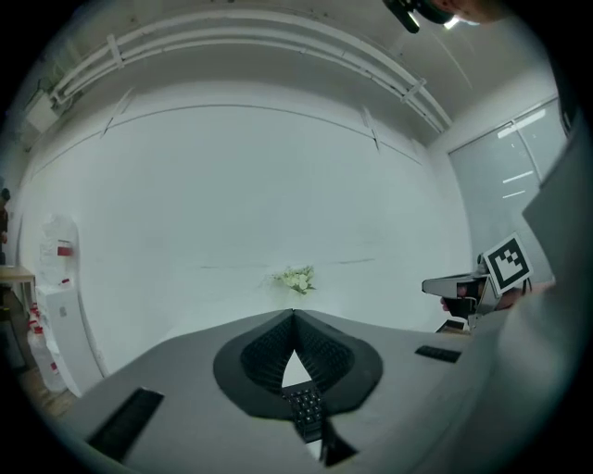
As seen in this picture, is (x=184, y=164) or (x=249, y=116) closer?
(x=184, y=164)

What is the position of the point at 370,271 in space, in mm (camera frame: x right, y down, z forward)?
(475, 227, 836)

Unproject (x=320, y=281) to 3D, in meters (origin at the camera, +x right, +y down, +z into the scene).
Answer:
(0.125, 0.244, 0.732)

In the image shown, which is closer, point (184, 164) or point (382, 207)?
point (184, 164)

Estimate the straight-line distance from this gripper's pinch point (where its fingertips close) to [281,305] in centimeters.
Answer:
62.7

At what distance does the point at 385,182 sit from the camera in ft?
3.34

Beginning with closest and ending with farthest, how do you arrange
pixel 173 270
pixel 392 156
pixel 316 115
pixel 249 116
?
pixel 173 270 → pixel 249 116 → pixel 316 115 → pixel 392 156

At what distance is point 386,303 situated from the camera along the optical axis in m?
0.85

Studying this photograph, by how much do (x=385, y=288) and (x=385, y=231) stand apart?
0.41m

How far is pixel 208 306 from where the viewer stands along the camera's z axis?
563 millimetres

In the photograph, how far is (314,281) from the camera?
0.72 m

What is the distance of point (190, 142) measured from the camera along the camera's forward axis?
0.64m

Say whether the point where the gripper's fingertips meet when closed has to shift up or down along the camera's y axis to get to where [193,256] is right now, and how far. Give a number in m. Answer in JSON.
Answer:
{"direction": "down", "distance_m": 0.043}

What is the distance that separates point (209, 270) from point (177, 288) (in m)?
0.20

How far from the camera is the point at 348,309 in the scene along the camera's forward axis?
75.5 cm

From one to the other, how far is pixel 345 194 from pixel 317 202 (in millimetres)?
220

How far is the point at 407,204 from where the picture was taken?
1.07 meters

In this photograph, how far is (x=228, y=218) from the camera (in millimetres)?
653

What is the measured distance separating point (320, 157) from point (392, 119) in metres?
1.71

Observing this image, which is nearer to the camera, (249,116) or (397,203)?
(249,116)

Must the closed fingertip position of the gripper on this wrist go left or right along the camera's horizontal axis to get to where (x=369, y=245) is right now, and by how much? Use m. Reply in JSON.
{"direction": "right", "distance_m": 0.468}

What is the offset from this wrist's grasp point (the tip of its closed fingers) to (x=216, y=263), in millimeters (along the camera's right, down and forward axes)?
(-392, 73, 498)

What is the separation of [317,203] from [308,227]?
161 millimetres

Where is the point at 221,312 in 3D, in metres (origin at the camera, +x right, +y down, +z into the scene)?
(-0.360, 0.364, 0.577)

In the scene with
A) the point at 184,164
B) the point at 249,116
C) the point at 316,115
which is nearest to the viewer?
the point at 184,164

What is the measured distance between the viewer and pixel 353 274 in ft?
2.61

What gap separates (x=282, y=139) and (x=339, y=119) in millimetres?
654
